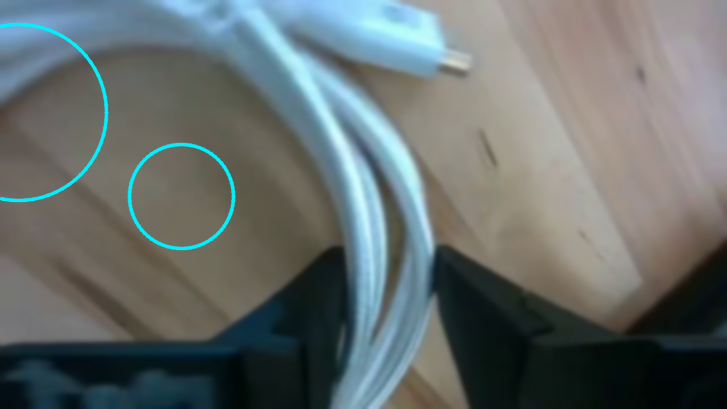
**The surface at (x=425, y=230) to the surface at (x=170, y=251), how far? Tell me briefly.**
0.065 m or so.

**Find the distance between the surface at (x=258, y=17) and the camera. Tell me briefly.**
Around 0.080 m.

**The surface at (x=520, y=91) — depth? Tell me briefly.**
Close to 0.105 m.

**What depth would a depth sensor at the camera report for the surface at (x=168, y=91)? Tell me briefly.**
0.083 m.

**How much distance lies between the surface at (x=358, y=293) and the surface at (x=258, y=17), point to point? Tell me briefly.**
approx 0.068 m

